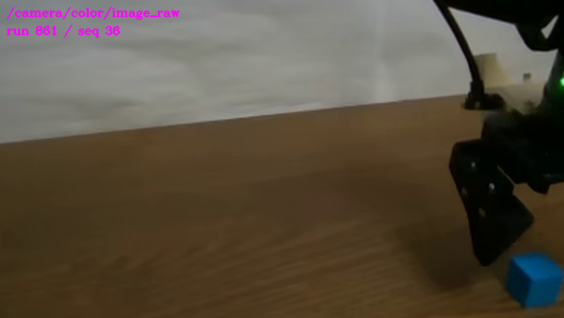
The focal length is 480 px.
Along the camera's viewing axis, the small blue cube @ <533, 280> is 318 mm out.
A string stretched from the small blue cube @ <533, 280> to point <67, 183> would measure 449 mm.
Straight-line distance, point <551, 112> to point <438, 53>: 422 mm.
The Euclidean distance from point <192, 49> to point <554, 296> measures 469 mm.
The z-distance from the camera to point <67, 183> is 511 mm.
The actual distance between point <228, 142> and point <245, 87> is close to 90 mm.
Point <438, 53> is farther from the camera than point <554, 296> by 338 mm.
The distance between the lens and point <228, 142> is 588 mm.
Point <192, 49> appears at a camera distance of 600 mm.
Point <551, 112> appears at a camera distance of 266 mm.
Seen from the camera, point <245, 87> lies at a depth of 637 mm.
